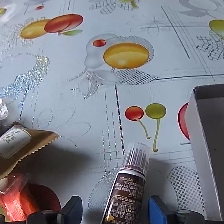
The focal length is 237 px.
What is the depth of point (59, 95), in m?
0.242
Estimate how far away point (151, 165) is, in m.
0.190
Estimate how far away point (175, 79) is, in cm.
24.0
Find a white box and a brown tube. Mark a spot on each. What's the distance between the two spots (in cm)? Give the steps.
White box: pixel (202, 155), depth ≈ 15.9 cm
Brown tube: pixel (121, 213), depth ≈ 15.4 cm
Offset in the image plane ≈ 6.9 cm
Depth offset = 15.9 - 15.4 = 0.5 cm
Total distance = sqrt(offset in the image plane^2 + depth offset^2) = sqrt(6.9^2 + 0.5^2) = 6.9 cm
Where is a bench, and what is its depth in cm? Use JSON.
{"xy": [79, 60], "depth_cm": 27.1}
